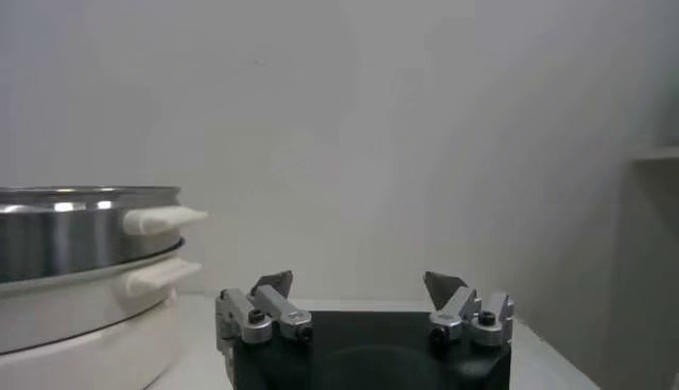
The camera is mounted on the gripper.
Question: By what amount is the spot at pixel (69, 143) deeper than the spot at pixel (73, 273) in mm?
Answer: The depth of the spot at pixel (69, 143) exceeds that of the spot at pixel (73, 273) by 406mm.

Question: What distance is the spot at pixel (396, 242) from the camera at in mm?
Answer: The distance between the camera and the spot at pixel (396, 242) comes out to 685mm.

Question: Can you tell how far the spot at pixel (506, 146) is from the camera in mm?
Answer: The picture puts the spot at pixel (506, 146) at a depth of 674mm.

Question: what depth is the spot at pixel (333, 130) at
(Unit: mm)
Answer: The spot at pixel (333, 130) is at a depth of 678mm.

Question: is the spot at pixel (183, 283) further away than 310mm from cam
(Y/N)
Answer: Y

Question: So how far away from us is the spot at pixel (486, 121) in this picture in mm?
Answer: The depth of the spot at pixel (486, 121) is 672mm.

